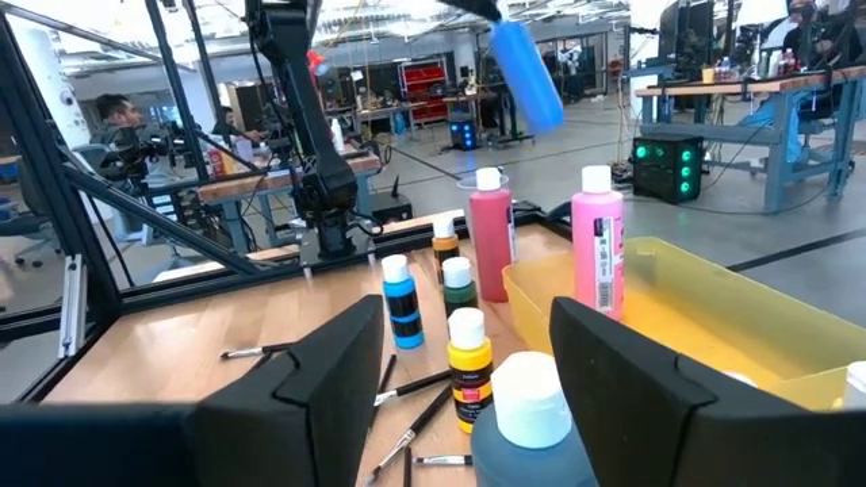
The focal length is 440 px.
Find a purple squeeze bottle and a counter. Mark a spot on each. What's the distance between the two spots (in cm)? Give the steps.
Purple squeeze bottle: pixel (525, 75), depth: about 52.0 cm
Counter: pixel (203, 365), depth: about 50.6 cm
Gap in the image plane: about 50.7 cm
Depth gap = 52.0 - 50.6 = 1.4 cm
Total distance = sqrt(gap in the image plane^2 + depth gap^2) = sqrt(50.7^2 + 1.4^2) = 50.7 cm
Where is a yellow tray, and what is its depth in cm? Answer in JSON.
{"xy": [704, 318], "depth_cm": 43.5}
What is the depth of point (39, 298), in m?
2.917
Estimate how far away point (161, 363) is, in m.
0.524
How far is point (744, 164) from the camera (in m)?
3.495
